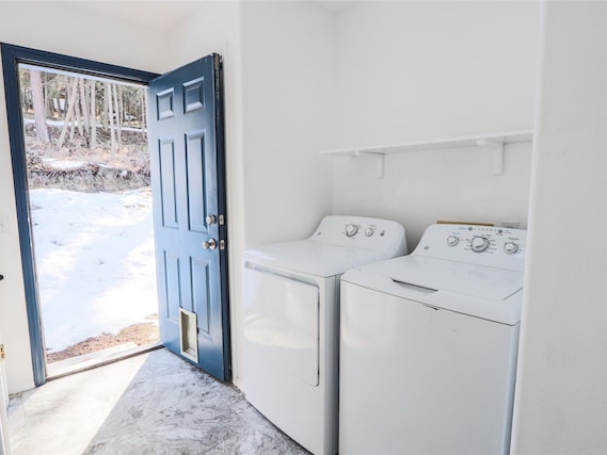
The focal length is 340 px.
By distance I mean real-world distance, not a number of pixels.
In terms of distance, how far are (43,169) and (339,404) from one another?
408 cm

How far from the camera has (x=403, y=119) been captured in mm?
2046

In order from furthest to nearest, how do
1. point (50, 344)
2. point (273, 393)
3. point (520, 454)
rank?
point (50, 344) > point (273, 393) > point (520, 454)

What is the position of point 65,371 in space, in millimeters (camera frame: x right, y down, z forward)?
(-1640, 994, 2397)

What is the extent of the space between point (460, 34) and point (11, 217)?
8.95 feet

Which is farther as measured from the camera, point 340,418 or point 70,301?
point 70,301

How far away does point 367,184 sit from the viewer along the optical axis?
7.45ft

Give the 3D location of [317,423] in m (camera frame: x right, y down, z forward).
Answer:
(0.07, 0.93, 1.62)

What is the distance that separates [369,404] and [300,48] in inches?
80.3

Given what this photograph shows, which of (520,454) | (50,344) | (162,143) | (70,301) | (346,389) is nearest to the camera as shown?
(520,454)

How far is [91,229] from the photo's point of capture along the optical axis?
4108mm

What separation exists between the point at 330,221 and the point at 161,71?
5.64ft

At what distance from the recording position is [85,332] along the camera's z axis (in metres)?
3.19

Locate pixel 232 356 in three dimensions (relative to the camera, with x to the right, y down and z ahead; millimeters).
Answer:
(-462, 837, 2233)

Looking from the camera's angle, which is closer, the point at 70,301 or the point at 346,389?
the point at 346,389

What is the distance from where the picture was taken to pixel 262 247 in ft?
6.54

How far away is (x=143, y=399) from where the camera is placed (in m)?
2.11

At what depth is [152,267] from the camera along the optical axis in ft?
13.9

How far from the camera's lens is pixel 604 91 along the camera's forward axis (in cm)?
58

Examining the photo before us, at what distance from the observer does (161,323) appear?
2.80 m

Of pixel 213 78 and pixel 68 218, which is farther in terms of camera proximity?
pixel 68 218

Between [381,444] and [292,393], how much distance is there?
501mm

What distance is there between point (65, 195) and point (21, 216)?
221 cm
